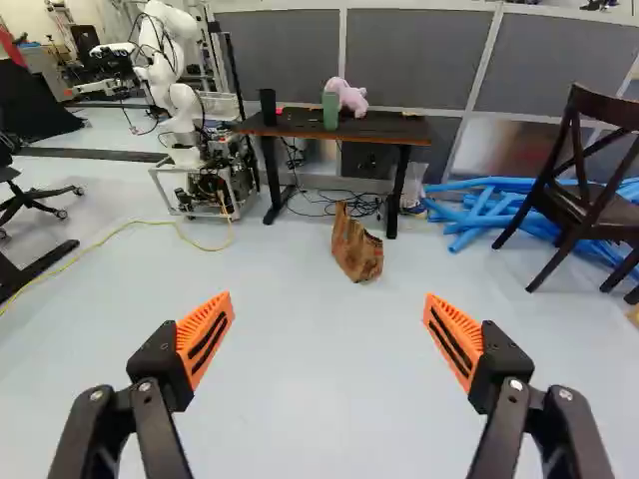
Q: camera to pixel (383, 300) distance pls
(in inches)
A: The camera sees pixel (383, 300) at a depth of 48.6in.
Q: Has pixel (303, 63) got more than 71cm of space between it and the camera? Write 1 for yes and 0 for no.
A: 1
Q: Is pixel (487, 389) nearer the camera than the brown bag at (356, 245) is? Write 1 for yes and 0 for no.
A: 1
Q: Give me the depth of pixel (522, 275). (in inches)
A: In camera coordinates, pixel (522, 275) has a depth of 53.6in.
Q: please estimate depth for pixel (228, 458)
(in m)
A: Along the camera's viewing axis, pixel (228, 458) is 0.759m out.
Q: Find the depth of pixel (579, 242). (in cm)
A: The camera sees pixel (579, 242) at a depth of 149.0cm.
